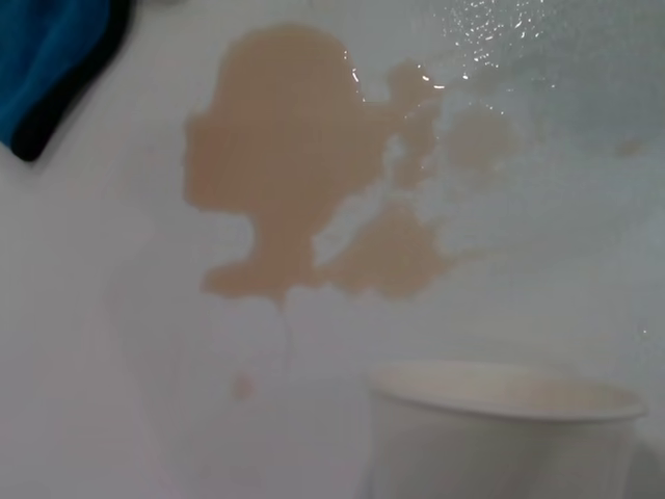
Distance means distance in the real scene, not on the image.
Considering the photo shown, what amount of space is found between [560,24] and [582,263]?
0.093m

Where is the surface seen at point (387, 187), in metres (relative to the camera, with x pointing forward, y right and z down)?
(0.264, 0.026, -0.027)

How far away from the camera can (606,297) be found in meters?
0.222

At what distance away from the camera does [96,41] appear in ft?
1.139

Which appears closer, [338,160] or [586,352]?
[586,352]

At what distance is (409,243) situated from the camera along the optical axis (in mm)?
255

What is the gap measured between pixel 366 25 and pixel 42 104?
0.631ft

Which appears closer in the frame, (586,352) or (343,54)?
(586,352)

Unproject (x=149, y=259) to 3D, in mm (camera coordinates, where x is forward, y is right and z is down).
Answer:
(308, -86, 3)

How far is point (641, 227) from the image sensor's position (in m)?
0.222

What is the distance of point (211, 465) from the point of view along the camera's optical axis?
0.276 meters

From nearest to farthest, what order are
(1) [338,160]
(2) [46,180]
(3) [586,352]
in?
(3) [586,352] < (1) [338,160] < (2) [46,180]

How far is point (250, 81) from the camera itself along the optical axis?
0.991ft

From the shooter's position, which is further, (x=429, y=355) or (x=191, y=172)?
(x=191, y=172)

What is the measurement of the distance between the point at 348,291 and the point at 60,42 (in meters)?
0.227

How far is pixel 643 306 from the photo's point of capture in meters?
0.217

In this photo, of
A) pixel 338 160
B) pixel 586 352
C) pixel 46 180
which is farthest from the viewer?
pixel 46 180

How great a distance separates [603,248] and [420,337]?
73mm

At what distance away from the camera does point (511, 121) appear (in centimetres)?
24.6

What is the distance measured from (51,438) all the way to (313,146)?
0.192m

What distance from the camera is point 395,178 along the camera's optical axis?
263mm

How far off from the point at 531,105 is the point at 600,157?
0.107 ft

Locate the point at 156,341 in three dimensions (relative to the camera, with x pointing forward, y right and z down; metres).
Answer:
(0.298, -0.079, 0.042)
